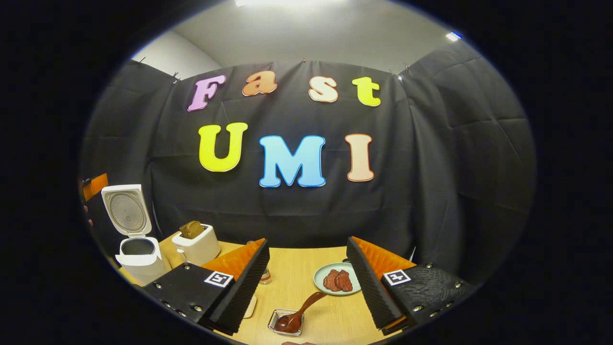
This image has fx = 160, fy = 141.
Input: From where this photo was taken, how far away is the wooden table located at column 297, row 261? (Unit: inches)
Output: 22.7 inches
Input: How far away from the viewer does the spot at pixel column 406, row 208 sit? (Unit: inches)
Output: 31.3 inches
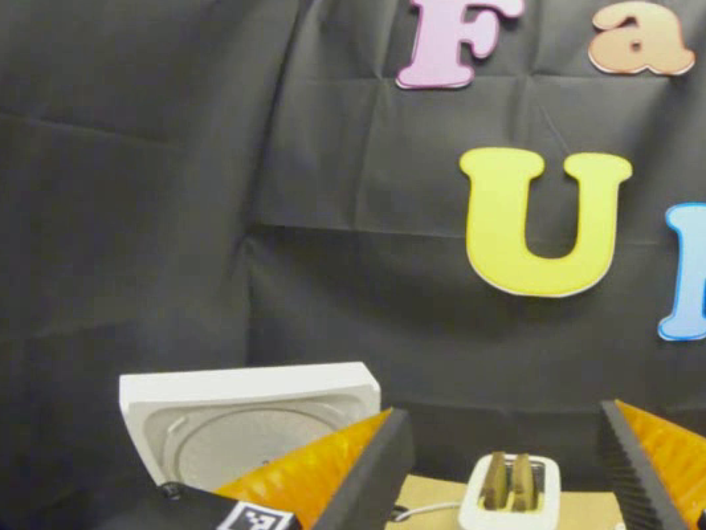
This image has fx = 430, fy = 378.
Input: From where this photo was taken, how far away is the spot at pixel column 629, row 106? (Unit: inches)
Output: 27.3 inches
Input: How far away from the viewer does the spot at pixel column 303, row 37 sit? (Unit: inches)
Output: 40.9 inches
